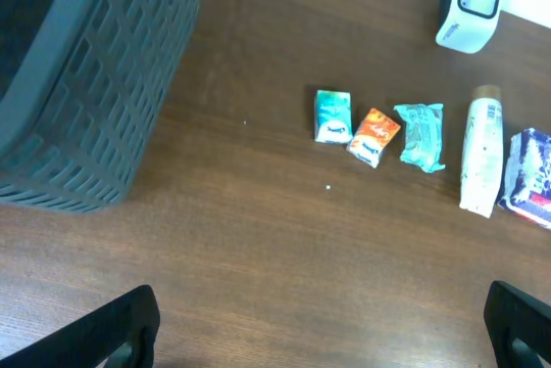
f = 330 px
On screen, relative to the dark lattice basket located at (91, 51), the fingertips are lower.
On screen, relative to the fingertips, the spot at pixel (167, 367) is lower.
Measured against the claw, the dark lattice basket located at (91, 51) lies left.
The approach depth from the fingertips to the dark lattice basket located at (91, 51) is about 17 centimeters.
